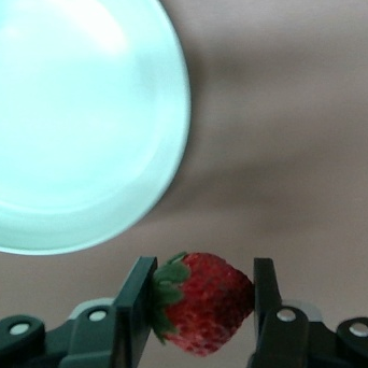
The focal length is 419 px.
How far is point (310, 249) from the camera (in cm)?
28.0
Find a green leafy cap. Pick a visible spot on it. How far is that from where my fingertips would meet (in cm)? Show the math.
Where the fingertips would meet: pixel (203, 280), depth ≈ 16.4 cm
Green leafy cap: pixel (167, 292), depth ≈ 13.7 cm
Ahead = object depth − fingertip depth = 13.7 − 16.4 = -2.7 cm
Right of the fingertips ≈ -1.0 cm
Down from the fingertips ≈ -0.7 cm
Straight-line distance = √(ahead² + right² + down²) = √((-2.7)² + (-1.0)² + (-0.7)²) = 3.0 cm
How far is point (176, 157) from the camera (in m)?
0.24
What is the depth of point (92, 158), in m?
0.26
